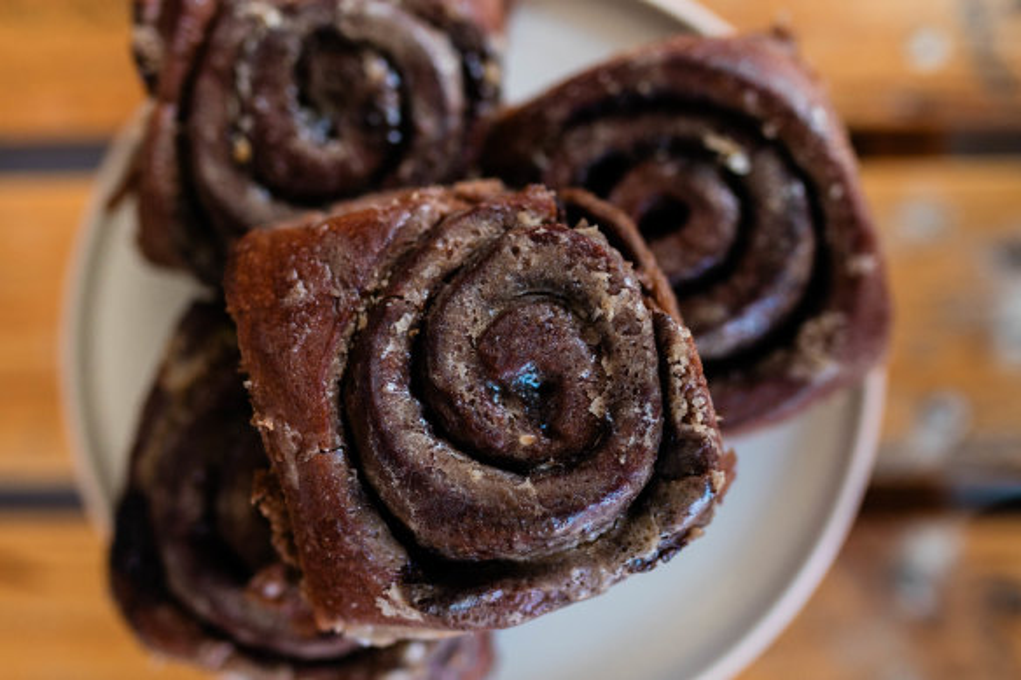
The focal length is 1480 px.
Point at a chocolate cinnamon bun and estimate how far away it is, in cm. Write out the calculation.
Position in the image: (471, 406)
Opposite edges: (226, 277), (701, 528)
Apparent size = sqrt((701 - 226)**2 + (528 - 277)**2) = 537 px
True size ~ 10.0 cm
Distance from the camera = focal length * true size / apparent size = 1480 * 10.0 / 537 = 27.6 cm
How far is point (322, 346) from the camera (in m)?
0.280
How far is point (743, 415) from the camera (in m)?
0.341
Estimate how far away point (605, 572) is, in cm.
27.4
